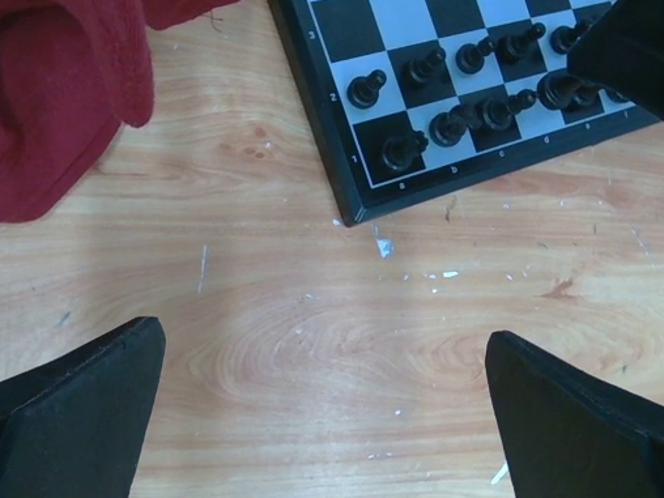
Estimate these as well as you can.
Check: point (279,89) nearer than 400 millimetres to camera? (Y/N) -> Y
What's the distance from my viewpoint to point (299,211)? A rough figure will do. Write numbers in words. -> two hundred eighty-three millimetres
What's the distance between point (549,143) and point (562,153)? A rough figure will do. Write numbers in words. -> eleven millimetres
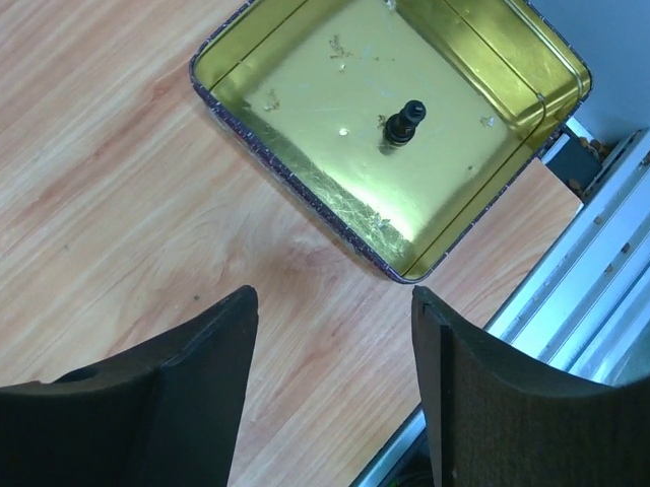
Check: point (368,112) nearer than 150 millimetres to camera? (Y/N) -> N
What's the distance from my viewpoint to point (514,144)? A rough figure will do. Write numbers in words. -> two hundred ninety-two millimetres
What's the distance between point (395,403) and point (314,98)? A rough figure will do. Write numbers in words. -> two hundred three millimetres
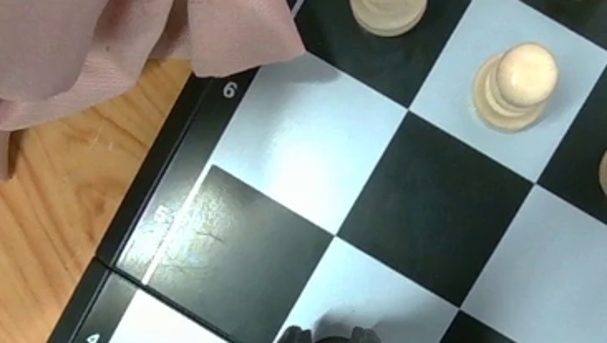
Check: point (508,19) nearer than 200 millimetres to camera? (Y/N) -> Y
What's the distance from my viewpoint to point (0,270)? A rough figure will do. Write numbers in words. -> one hundred eighty-six millimetres
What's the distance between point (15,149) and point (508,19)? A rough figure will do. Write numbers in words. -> one hundred twenty-three millimetres
